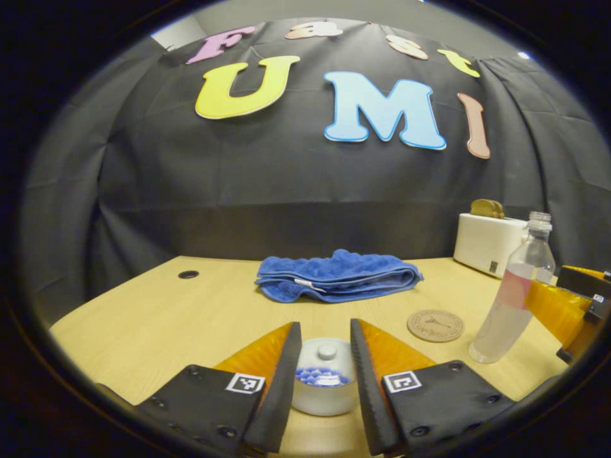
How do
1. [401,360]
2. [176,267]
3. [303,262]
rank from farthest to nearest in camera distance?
[176,267]
[303,262]
[401,360]

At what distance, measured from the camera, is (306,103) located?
1.623 ft

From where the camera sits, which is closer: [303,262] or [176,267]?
[303,262]

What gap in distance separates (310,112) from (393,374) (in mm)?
633

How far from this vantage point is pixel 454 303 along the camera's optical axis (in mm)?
285

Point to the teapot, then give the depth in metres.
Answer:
(324, 382), 0.082 metres

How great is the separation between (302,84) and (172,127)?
1.487ft

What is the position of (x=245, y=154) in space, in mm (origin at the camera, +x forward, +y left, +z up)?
(531, 175, 239)

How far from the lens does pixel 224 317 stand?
0.297 metres

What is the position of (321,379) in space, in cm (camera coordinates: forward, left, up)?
(8.4, -0.6, -9.5)

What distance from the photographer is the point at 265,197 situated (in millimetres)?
550

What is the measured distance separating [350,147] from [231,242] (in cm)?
46.6

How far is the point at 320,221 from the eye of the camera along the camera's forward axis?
55.6cm

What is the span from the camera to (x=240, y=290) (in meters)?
0.408

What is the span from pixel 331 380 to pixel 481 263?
0.551 meters

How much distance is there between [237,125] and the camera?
0.513 metres

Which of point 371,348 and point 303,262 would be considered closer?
point 371,348

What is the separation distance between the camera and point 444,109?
17.38 inches

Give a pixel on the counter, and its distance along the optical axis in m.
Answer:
(170, 317), 0.264 m
